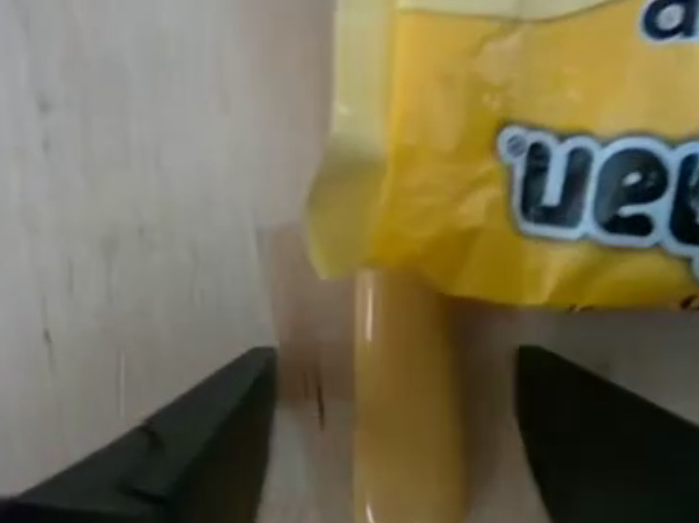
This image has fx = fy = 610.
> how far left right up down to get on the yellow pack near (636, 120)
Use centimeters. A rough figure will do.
3 cm to the right / 5 cm up
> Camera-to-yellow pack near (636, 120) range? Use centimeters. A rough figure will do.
8 cm
